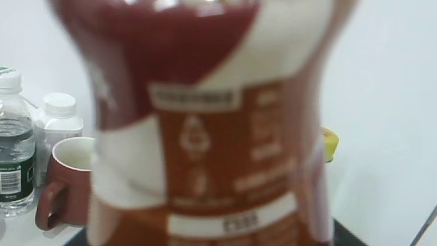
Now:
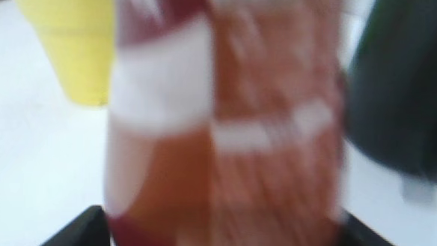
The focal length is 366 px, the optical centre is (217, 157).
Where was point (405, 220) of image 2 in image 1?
out of view
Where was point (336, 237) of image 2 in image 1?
on the gripper
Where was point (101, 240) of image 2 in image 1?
on the gripper
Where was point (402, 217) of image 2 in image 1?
out of view
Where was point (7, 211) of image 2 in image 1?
out of view
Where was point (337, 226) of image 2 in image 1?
on the gripper
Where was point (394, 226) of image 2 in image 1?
out of view
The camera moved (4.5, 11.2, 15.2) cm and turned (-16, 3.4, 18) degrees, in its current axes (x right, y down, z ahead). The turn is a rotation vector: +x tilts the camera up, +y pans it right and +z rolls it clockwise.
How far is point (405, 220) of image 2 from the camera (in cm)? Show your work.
In image 1: out of view, so can't triangulate
Depth by eye: about 22.0 cm
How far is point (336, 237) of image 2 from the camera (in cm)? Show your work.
In image 1: it moves with the camera, so can't triangulate
Depth by eye: about 10.3 cm
